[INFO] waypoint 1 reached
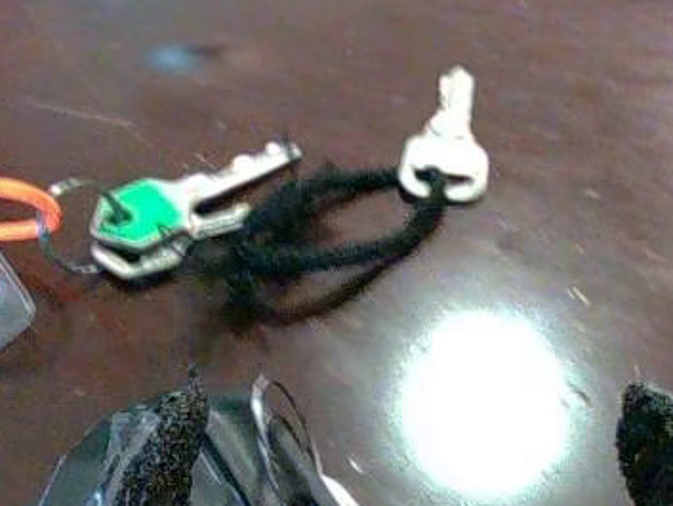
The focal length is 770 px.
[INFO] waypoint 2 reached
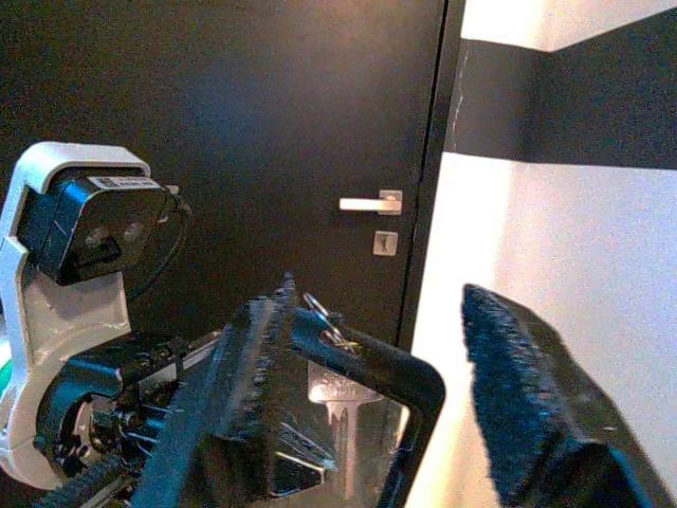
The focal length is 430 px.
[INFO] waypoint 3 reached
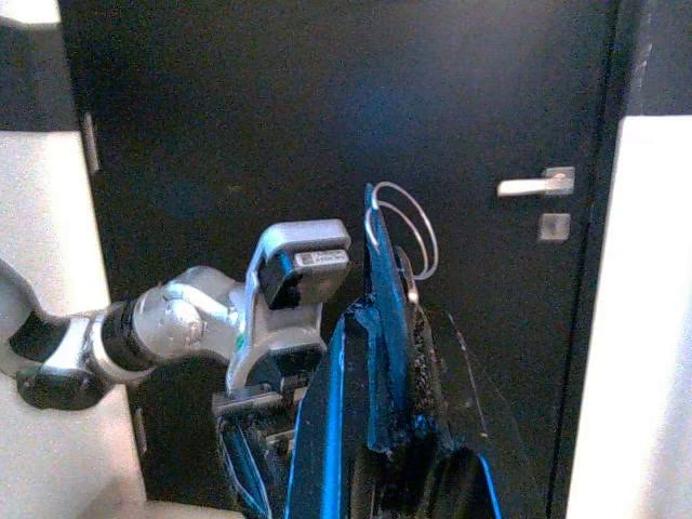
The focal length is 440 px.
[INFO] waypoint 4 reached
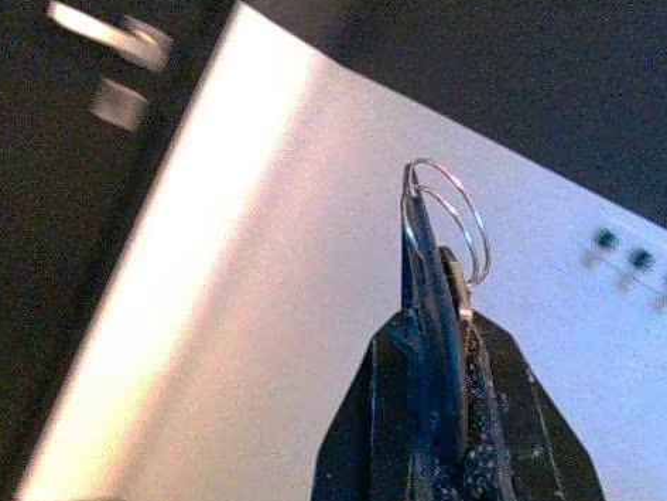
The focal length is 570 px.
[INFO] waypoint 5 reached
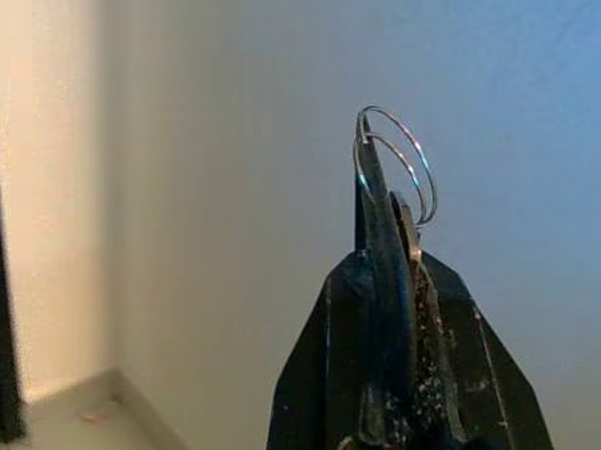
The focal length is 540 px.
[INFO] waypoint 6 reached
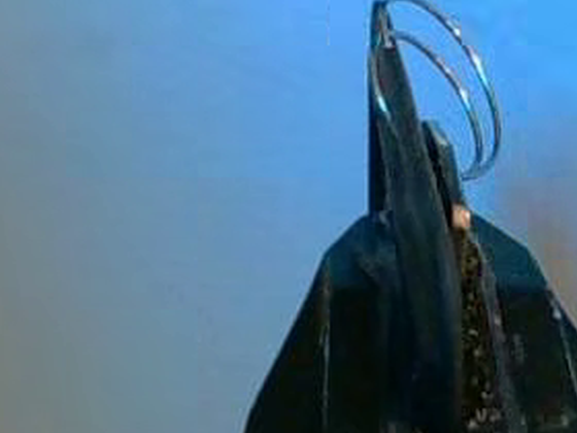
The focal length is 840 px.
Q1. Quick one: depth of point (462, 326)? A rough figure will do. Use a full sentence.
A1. Point (462, 326) is at a depth of 8 centimeters.

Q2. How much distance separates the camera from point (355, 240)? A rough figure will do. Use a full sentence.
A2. Point (355, 240) appears at a camera distance of 9 centimeters.

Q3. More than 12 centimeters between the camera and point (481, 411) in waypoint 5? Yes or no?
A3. no

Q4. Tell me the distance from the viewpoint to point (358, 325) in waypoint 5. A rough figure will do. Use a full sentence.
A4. The depth of point (358, 325) in waypoint 5 is 8 centimeters.

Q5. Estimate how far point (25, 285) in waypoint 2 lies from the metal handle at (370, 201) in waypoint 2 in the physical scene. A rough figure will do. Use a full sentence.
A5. The metal handle at (370, 201) in waypoint 2 and point (25, 285) in waypoint 2 sit about 76 centimeters from each other.

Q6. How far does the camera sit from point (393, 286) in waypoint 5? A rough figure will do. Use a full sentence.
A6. From where the picture was taken, point (393, 286) in waypoint 5 is about 8 centimeters away.

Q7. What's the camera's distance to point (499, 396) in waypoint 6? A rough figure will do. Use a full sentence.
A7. The range from the camera to point (499, 396) in waypoint 6 is 7 centimeters.

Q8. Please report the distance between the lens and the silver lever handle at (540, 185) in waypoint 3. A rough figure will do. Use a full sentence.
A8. The depth of the silver lever handle at (540, 185) in waypoint 3 is 81 centimeters.

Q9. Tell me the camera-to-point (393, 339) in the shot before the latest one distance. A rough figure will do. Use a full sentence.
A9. Point (393, 339) in the shot before the latest one is at a depth of 7 centimeters.

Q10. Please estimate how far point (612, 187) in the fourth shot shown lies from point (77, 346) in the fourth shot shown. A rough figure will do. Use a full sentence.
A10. Going straight from point (612, 187) in the fourth shot shown to point (77, 346) in the fourth shot shown covers 88 centimeters.

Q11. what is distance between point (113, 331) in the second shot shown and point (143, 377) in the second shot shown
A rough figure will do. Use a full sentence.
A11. The distance separating point (113, 331) in the second shot shown and point (143, 377) in the second shot shown is roughly 4 centimeters.

